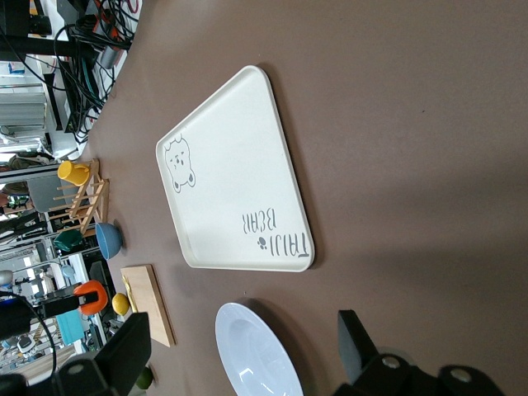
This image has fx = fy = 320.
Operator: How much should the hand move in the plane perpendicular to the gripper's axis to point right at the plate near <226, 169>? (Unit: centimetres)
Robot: Slide 5 centimeters to the left and 7 centimeters up.
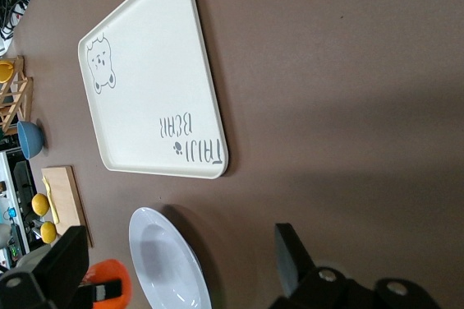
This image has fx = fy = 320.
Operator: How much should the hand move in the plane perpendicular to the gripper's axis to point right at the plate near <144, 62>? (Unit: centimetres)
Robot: Slide 8 centimeters to the left and 10 centimeters up.
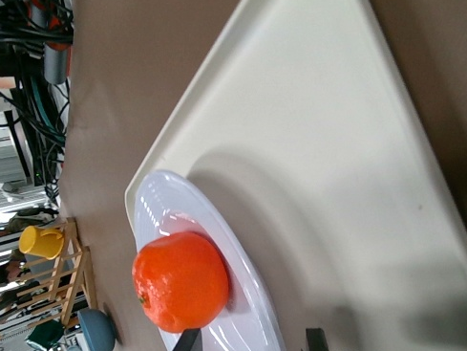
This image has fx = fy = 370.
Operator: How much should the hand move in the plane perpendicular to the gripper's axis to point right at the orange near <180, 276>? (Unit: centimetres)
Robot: Slide 5 centimeters to the left and 1 centimeter up.
